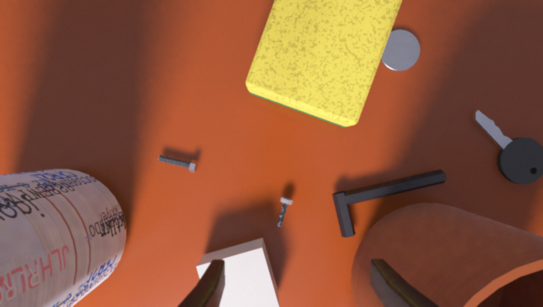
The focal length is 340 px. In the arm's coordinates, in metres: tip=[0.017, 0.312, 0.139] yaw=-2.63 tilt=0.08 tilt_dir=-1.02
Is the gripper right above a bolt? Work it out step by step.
Bolt: at (283, 209)
Spot straight below the gripper: (286, 222)
Offset right in the picture ≈ -0.002 m
Offset up in the picture ≈ 0.008 m
Picture right, in the arm's axes = (cos(yaw), sin(yaw)) = (cos(-2.63), sin(-2.63)) = (-0.872, -0.490)
Picture up, in the arm's axes = (-sin(yaw), cos(yaw)) = (0.490, -0.872)
Move = offset right × picture right + offset up × picture up = -0.002 × (-0.872, -0.490) + 0.008 × (0.490, -0.872) = (0.006, -0.006) m
Goal = tip + move = (0.017, 0.312) + (0.006, -0.006) = (0.023, 0.306) m
Distance to move = √(0.006² + (-0.006)²) = 0.008 m
Lined up (within 0.02 m)? 0.008 < 0.02, so yes
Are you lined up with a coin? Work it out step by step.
Coin: at (401, 50)
Spot straight below the gripper: (286, 222)
Offset right in the picture ≈ 0.067 m
Offset up in the picture ≈ 0.100 m
Picture right, in the arm's axes = (cos(yaw), sin(yaw)) = (cos(-2.63), sin(-2.63)) = (-0.872, -0.490)
Picture up, in the arm's axes = (-sin(yaw), cos(yaw)) = (0.490, -0.872)
Move = offset right × picture right + offset up × picture up = 0.067 × (-0.872, -0.490) + 0.100 × (0.490, -0.872) = (-0.009, -0.120) m
Goal = tip + move = (0.017, 0.312) + (-0.009, -0.120) = (0.008, 0.192) m
Distance to move = √((-0.009)² + (-0.120)²) = 0.120 m
Lined up (within 0.02 m)? 0.120 ≥ 0.02, so no
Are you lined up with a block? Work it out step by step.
Block: at (245, 275)
Spot straight below the gripper: (286, 222)
Offset right in the picture ≈ -0.024 m
Offset up in the picture ≈ -0.024 m
Picture right, in the arm's axes = (cos(yaw), sin(yaw)) = (cos(-2.63), sin(-2.63)) = (-0.872, -0.490)
Picture up, in the arm's axes = (-sin(yaw), cos(yaw)) = (0.490, -0.872)
Move = offset right × picture right + offset up × picture up = -0.024 × (-0.872, -0.490) + (-0.024) × (0.490, -0.872) = (0.009, 0.033) m
Goal = tip + move = (0.017, 0.312) + (0.009, 0.033) = (0.026, 0.345) m
Distance to move = √(0.009² + 0.033²) = 0.034 m
Lined up (within 0.02 m)? 0.034 ≥ 0.02, so no
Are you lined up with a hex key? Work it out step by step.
Hex key: at (379, 192)
Spot straight below the gripper: (286, 222)
Offset right in the picture ≈ 0.052 m
Offset up in the picture ≈ 0.018 m
Picture right, in the arm's axes = (cos(yaw), sin(yaw)) = (cos(-2.63), sin(-2.63)) = (-0.872, -0.490)
Picture up, in the arm's axes = (-sin(yaw), cos(yaw)) = (0.490, -0.872)
Move = offset right × picture right + offset up × picture up = 0.052 × (-0.872, -0.490) + 0.018 × (0.490, -0.872) = (-0.037, -0.041) m
Goal = tip + move = (0.017, 0.312) + (-0.037, -0.041) = (-0.020, 0.271) m
Distance to move = √((-0.037)² + (-0.041)²) = 0.055 m
Lined up (within 0.02 m)? 0.055 ≥ 0.02, so no
